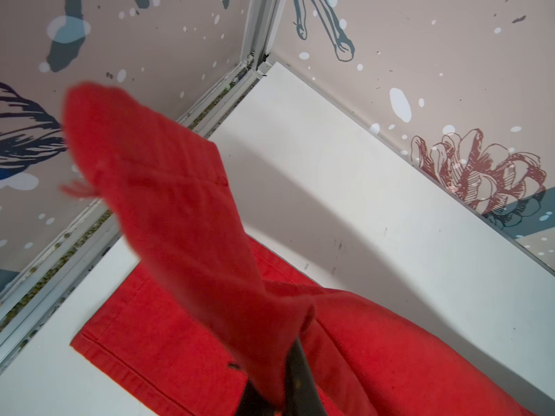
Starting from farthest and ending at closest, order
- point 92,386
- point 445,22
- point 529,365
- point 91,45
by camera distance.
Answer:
point 529,365, point 445,22, point 92,386, point 91,45

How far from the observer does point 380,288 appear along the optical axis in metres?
0.337

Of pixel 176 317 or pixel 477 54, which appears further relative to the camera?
pixel 477 54

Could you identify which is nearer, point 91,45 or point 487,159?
point 91,45

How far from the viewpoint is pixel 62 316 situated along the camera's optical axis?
0.732ft

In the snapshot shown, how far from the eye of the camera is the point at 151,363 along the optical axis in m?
0.231

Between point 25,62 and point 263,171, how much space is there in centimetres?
23.9

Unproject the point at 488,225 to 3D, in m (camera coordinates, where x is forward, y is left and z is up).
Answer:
(0.493, -0.444, -0.034)

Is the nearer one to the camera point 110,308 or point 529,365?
point 110,308

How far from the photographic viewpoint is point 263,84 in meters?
0.386

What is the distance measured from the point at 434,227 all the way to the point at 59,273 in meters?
0.541

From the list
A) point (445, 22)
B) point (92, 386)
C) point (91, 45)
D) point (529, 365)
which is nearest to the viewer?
point (91, 45)

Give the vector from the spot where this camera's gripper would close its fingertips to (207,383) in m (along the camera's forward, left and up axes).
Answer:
(0.145, 0.070, -0.117)

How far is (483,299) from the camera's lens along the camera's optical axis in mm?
391

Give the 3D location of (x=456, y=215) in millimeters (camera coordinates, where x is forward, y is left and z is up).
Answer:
(433, -330, -13)

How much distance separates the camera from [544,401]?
1.196ft

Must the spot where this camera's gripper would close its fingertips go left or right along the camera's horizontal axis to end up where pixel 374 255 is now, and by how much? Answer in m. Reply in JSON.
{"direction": "right", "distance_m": 0.146}

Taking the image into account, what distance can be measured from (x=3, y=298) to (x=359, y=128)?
52.3 centimetres

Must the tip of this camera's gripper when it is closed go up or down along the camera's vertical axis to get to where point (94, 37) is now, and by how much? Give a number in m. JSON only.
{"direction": "up", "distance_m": 0.178}

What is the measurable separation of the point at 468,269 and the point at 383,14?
0.402m

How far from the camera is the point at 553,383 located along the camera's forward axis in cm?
38.1

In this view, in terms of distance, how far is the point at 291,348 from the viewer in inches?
3.14

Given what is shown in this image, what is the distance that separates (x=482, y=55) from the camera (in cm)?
31.2

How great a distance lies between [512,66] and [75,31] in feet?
1.588

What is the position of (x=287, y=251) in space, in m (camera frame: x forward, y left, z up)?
(0.311, -0.013, -0.053)

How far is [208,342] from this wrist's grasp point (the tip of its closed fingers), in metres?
0.191

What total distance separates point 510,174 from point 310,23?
1.383 feet
